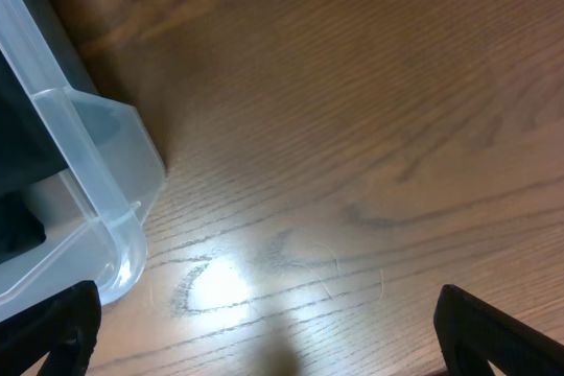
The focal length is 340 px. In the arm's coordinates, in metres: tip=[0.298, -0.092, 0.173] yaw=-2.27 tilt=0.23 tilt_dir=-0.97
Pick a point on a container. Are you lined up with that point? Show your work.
Container: pixel (67, 203)
Spot straight below the gripper: (254, 183)
Error right in the picture: about -0.151 m
Error up in the picture: about -0.016 m
Picture right, in the arm's axes = (cos(yaw), sin(yaw)) = (cos(-2.27), sin(-2.27)) = (-0.644, -0.765)
Picture up, in the arm's axes = (-sin(yaw), cos(yaw)) = (0.765, -0.644)
Move = error right * picture right + error up * picture up = -0.151 * (-0.644, -0.765) + (-0.016) * (0.765, -0.644) = (0.085, 0.126) m
New position = tip + move = (0.298, -0.092) + (0.085, 0.126) = (0.383, 0.034) m
Length of the move = sqrt(0.085^2 + 0.126^2) = 0.152 m
Lined up (within 0.02 m)? 0.152 >= 0.02, so no
